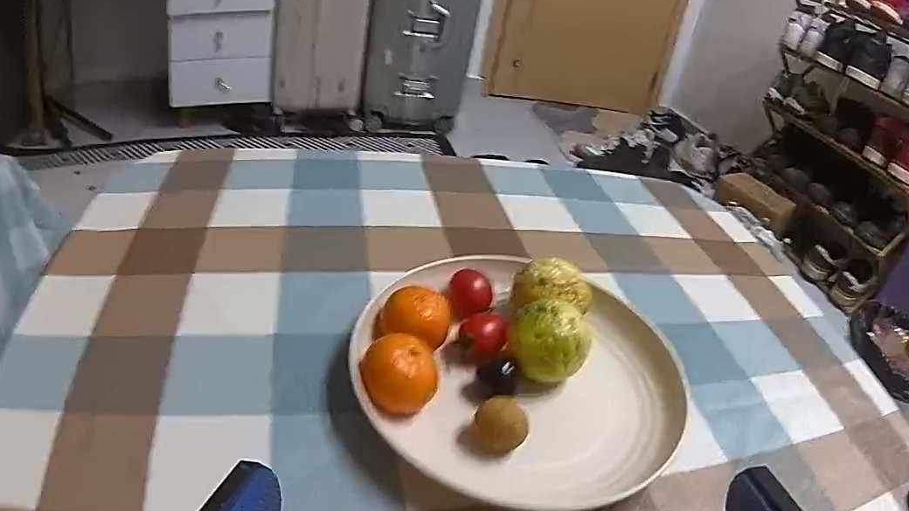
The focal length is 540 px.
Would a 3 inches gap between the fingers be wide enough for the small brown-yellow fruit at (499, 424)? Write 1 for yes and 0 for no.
1
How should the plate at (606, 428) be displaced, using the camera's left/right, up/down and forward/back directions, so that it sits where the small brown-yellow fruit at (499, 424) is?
Left 2.5 inches, up 0.5 inches, back 1.6 inches
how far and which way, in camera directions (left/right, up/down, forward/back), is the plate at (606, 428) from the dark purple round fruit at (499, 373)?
Right 2.5 inches, down 1.4 inches, forward 0.5 inches
